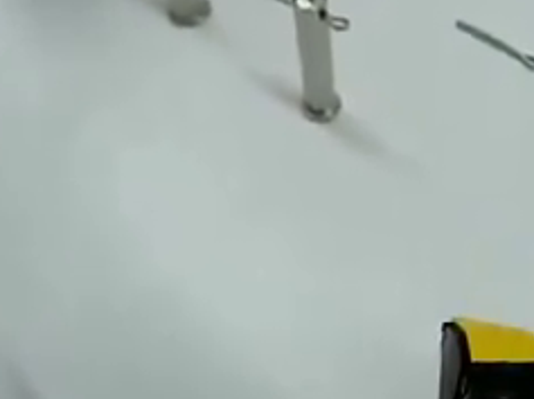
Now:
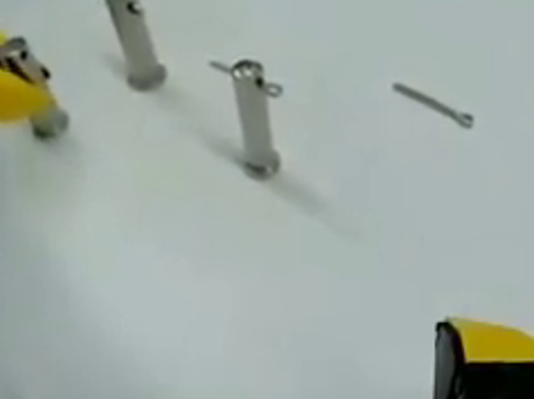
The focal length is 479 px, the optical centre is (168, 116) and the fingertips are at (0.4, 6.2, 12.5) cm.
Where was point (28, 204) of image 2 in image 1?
[65, 148]
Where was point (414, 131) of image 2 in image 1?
[478, 73]
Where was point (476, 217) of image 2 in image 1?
out of view
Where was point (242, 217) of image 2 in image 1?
[296, 164]
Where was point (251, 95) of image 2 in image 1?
[313, 29]
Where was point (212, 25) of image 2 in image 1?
out of view
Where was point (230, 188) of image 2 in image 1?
[285, 131]
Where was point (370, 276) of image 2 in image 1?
[437, 233]
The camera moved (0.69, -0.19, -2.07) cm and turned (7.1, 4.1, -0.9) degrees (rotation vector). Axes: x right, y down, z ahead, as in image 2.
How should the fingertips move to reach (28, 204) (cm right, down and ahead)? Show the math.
Match in image 1: (65, 148)
Lens distortion: small
Corrected for the turn = (65, 148) rotated by (-7.1, -4.1, 0.9) degrees = (26, 208)
Parallax in y = 208 - 204 = 4 px, too small to triangulate
Depth by eye ~ 25.8 cm
Right of the camera ~ -7.9 cm
Down from the camera ~ 4.9 cm
From the fingertips = (right, down, depth) - fingertips = (-7.9, 4.9, 25.8) - (0.4, 6.2, 12.5) = (-8.3, -1.3, 13.3) cm
Would the fingertips close on that exact spot? no
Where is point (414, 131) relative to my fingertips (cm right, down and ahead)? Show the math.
Match in image 1: (478, 73)
Lens distortion: too large to triangulate
Depth by eye ~ 23.2 cm
Right of the camera ~ 13.1 cm
Down from the camera ~ 0.8 cm
From the fingertips = (right, down, depth) - fingertips = (13.1, 0.8, 23.2) - (0.4, 6.2, 12.5) = (12.7, -5.4, 10.7) cm
Would the fingertips close on that exact spot? no
